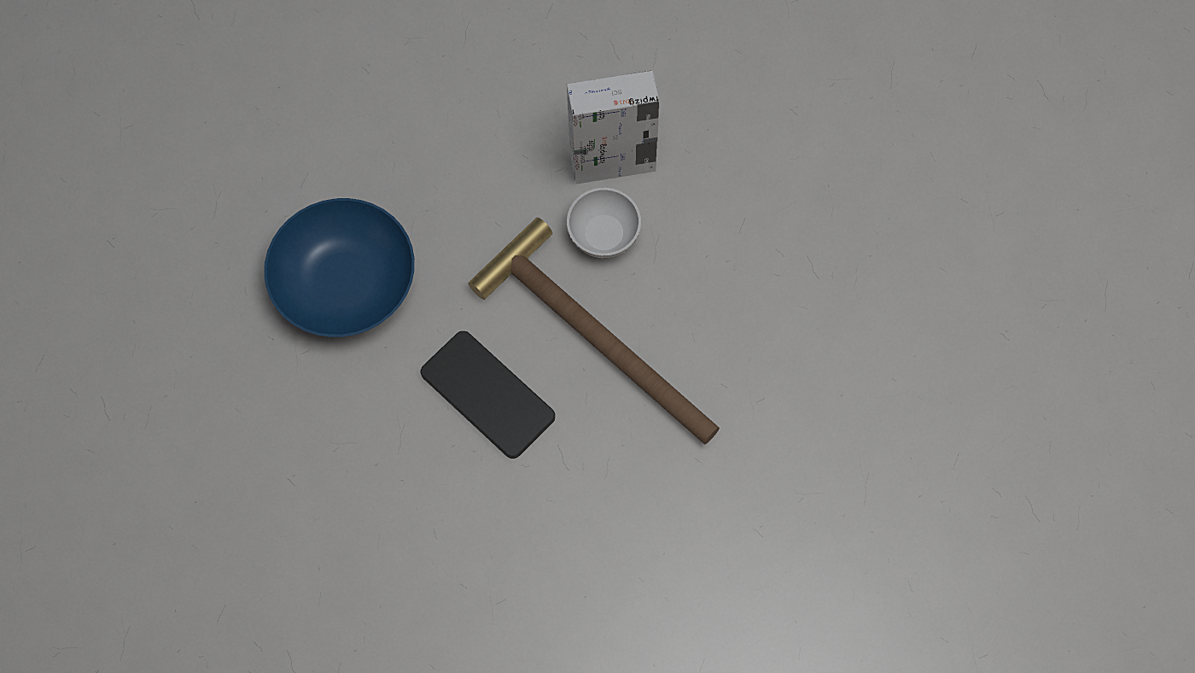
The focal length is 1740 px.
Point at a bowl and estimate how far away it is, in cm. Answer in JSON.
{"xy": [603, 222], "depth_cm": 199.4}
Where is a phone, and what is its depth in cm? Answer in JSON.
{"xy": [487, 394], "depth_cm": 191.8}
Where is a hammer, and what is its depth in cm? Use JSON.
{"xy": [585, 324], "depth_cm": 192.7}
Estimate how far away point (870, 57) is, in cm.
207.1
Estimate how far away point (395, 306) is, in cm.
192.8
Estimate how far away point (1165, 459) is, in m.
1.89
